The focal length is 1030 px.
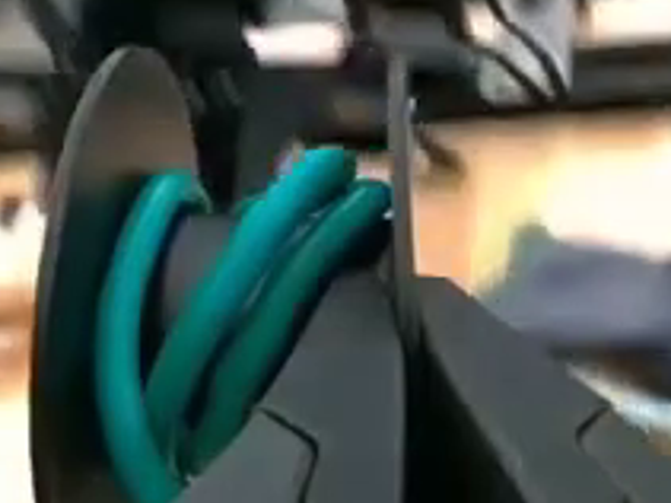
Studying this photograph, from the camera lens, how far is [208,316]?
10.8 centimetres

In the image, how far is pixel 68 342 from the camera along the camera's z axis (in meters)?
0.108

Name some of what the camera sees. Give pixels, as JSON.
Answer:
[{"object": "green cord", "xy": [300, 240]}]

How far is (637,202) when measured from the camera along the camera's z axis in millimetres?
542

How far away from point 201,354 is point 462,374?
0.116 feet

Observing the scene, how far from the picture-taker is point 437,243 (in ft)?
1.797

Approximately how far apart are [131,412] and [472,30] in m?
0.587

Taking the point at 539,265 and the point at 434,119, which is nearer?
the point at 539,265

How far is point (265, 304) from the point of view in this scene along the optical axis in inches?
4.29

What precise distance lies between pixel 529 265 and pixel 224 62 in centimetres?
24.3

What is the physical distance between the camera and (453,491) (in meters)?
0.082

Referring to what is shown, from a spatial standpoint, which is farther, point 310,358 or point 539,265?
point 539,265

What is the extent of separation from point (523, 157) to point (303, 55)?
1.118 ft

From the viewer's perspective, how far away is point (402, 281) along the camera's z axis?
3.82 inches

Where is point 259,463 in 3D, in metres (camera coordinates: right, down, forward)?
(-0.005, 0.013, 0.067)

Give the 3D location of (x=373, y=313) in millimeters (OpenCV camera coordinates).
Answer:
(3, 5, 94)

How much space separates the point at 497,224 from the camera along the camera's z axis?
0.551 m

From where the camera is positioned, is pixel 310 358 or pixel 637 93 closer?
pixel 310 358
